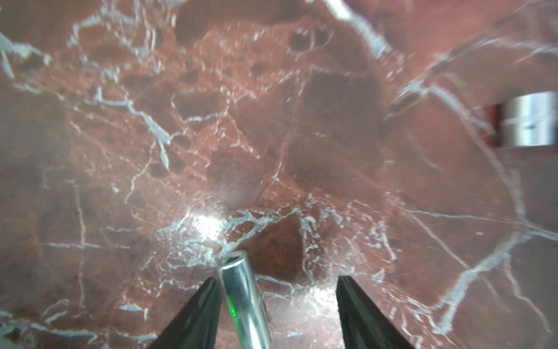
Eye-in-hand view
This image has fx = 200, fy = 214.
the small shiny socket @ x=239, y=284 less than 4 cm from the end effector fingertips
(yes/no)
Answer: Yes
